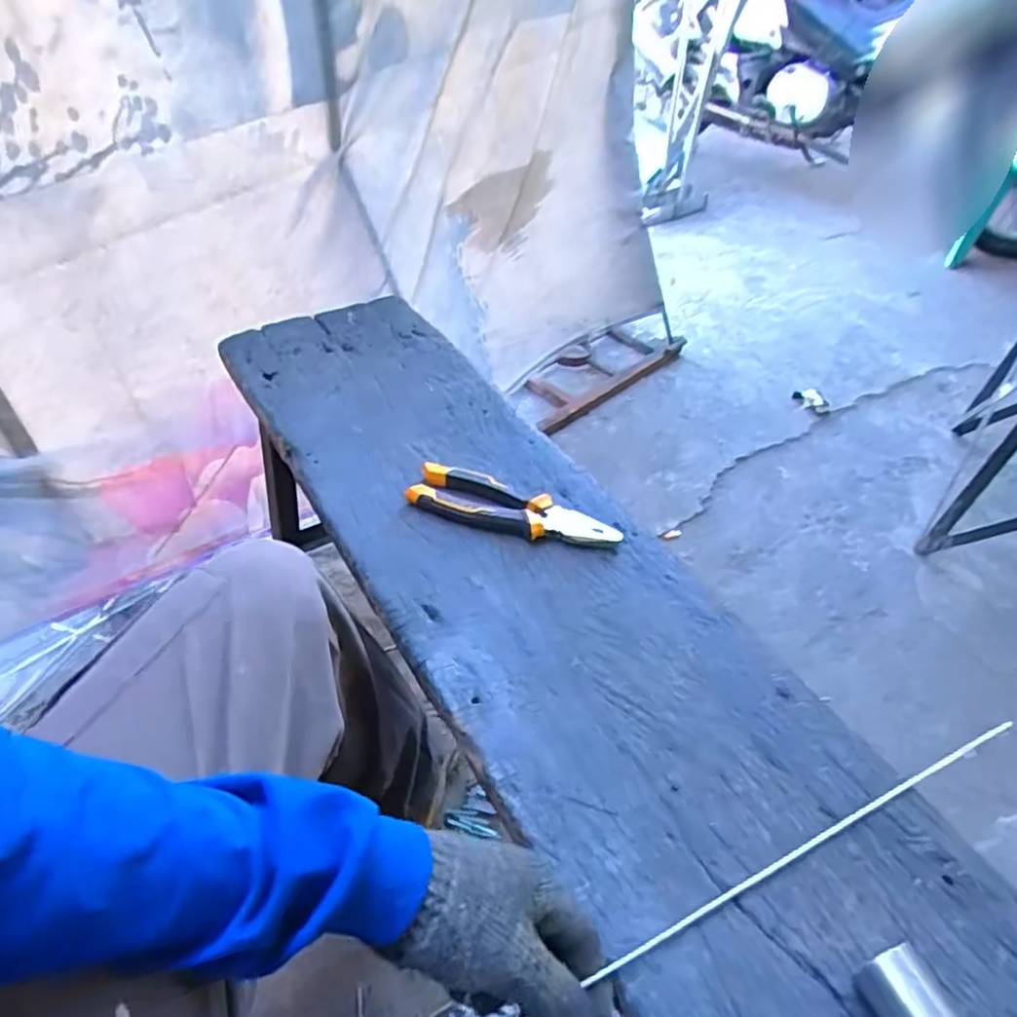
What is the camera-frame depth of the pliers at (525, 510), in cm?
61.4
